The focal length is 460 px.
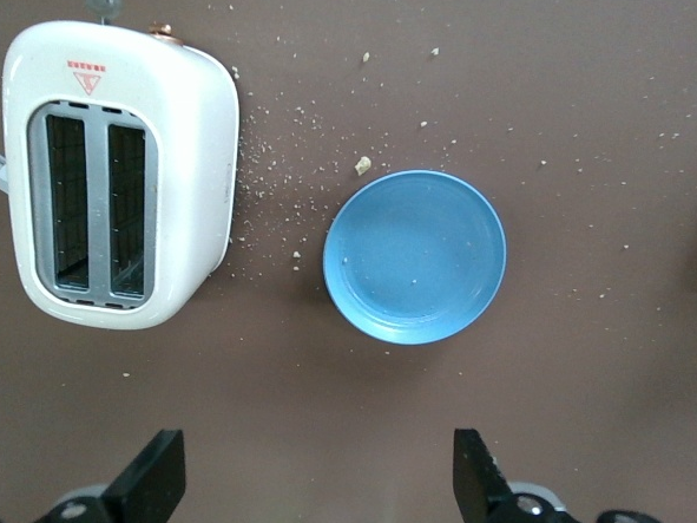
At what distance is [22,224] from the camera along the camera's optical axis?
12.78 inches

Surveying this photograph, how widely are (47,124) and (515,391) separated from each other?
559 millimetres

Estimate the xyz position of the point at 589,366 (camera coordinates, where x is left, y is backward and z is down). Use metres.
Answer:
(-0.303, -0.569, 0.132)

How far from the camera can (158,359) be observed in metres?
0.546

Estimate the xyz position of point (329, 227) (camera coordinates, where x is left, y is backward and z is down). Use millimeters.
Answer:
(20, -500, -37)

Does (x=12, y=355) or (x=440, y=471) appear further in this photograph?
(x=440, y=471)

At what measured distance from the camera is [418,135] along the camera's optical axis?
47.2 cm

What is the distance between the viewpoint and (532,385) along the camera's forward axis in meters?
0.575

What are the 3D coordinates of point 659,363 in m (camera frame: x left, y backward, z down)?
(-0.394, -0.571, 0.128)

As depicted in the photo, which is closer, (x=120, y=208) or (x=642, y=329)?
(x=120, y=208)

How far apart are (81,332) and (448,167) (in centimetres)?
45.8

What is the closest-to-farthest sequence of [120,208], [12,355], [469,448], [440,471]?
[469,448] < [120,208] < [12,355] < [440,471]

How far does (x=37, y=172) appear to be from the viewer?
12.44 inches

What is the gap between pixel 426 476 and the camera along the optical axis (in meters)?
0.617

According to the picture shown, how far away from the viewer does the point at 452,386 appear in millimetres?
572

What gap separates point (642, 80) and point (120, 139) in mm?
491

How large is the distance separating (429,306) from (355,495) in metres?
0.299

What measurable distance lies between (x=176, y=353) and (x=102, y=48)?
355 millimetres

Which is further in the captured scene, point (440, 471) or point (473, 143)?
point (440, 471)

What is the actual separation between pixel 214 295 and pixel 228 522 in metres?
0.345

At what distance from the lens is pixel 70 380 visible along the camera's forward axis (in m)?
0.551

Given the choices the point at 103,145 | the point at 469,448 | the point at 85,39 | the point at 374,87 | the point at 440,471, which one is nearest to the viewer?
the point at 469,448

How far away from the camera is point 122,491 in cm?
11.4
